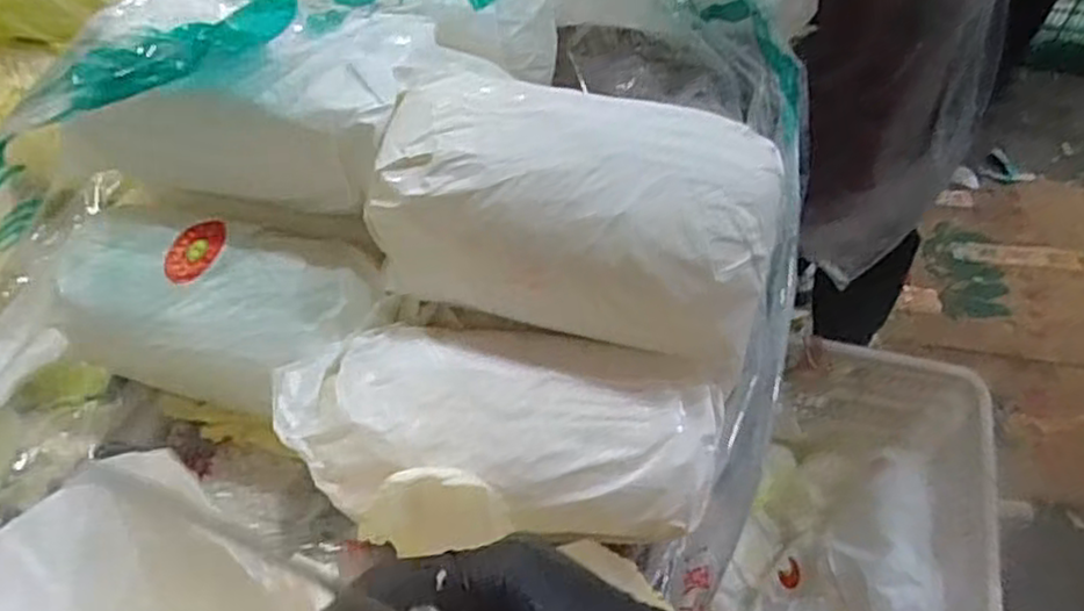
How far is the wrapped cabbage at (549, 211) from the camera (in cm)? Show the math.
Opposite edges: (375, 160), (770, 256)
True size: about 22.1 cm
Size in the image = sqrt((770 - 375)^2 + (256 - 160)^2) = 406 px
Focal length: about 840 px
Distance from the camera = focal length * true size / size in the image = 840 * 22.1 / 406 = 45.7 cm
